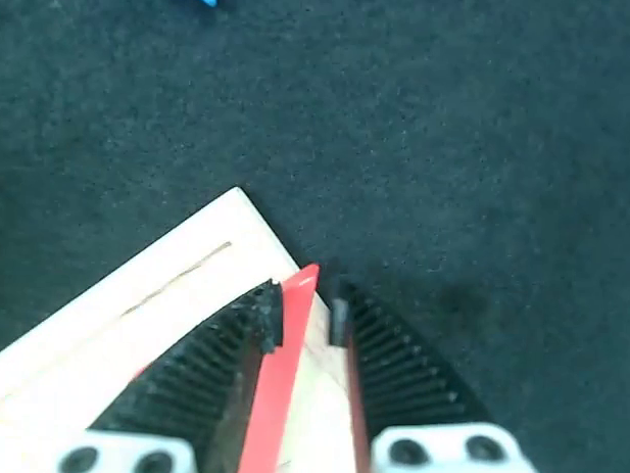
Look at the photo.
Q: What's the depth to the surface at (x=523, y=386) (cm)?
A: 15.4 centimetres
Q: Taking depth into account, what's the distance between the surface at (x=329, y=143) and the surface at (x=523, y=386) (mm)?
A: 103 millimetres
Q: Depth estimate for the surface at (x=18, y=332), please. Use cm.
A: 13.3 centimetres
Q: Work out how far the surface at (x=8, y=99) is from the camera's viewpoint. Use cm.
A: 11.2 centimetres
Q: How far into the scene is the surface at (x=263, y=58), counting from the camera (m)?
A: 0.114 metres
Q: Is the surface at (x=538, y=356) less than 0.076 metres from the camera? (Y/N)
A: N
